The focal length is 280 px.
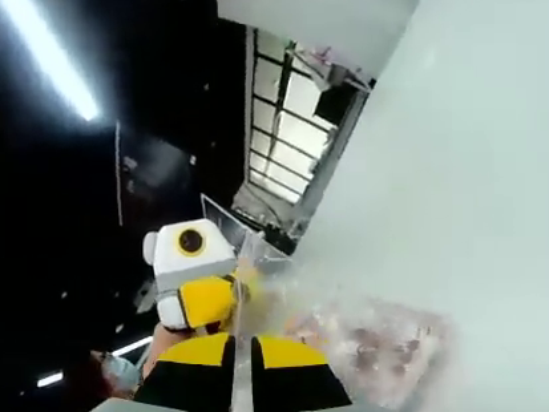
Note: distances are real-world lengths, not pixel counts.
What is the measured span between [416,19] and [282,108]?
13.091ft

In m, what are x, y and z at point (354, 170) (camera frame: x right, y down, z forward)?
(0.193, -0.083, 0.652)

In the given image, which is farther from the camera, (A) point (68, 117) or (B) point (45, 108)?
(A) point (68, 117)

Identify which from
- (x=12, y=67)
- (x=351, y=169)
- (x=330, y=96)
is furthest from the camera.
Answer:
(x=330, y=96)

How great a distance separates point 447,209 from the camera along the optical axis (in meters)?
0.159

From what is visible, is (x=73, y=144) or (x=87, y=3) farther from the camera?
(x=73, y=144)

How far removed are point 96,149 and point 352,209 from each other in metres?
2.784

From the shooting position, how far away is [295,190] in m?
6.078

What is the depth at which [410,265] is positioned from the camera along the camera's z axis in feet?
0.569

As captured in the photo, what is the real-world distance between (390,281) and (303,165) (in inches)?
206.61

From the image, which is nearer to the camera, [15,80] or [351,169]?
[351,169]

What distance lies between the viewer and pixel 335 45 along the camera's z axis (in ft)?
7.970

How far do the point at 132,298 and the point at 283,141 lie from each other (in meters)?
3.985

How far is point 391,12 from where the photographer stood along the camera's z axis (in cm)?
191.9

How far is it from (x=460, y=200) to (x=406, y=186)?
11.2 cm

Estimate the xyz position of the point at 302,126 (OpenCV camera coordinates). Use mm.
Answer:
(494, -1330, 4609)

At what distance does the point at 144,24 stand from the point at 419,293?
2880 mm

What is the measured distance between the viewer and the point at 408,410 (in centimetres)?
8.7

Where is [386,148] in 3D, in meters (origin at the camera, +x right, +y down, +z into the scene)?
(0.181, -0.091, 0.420)

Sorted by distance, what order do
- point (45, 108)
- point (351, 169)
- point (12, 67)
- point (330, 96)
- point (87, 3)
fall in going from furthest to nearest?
1. point (330, 96)
2. point (45, 108)
3. point (87, 3)
4. point (12, 67)
5. point (351, 169)

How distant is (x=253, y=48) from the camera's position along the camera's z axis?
3638 mm

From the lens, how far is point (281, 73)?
3.882 m

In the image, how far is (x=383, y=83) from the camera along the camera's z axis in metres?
0.867
